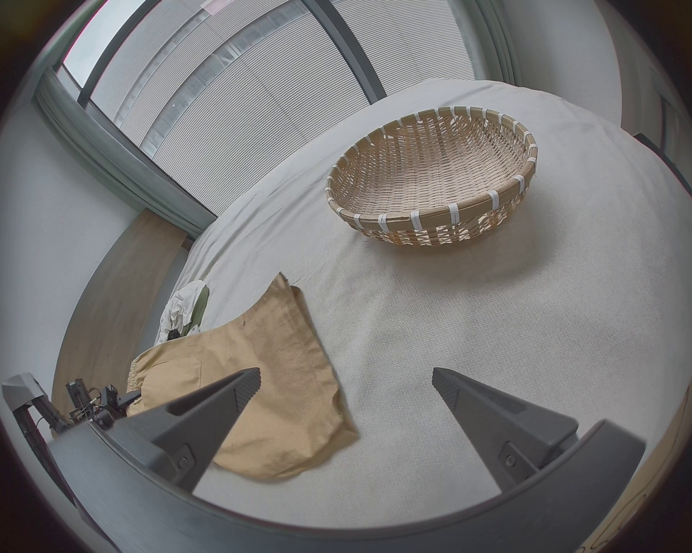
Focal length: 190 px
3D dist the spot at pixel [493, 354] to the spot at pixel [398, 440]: 112 mm
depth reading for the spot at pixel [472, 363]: 131 mm
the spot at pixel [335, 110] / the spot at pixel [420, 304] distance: 1270 mm
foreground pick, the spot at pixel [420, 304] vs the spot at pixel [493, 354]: The spot at pixel [493, 354]
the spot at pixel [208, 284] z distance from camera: 555 mm
